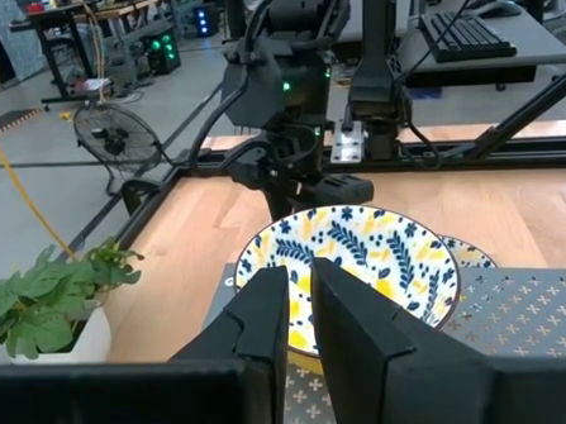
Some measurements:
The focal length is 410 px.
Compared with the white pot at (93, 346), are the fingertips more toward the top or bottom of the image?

top

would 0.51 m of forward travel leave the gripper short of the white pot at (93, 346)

nope

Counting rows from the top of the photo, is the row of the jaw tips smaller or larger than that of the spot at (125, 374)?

smaller

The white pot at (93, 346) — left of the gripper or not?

yep

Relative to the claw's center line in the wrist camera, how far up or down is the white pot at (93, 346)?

down 0.214 m

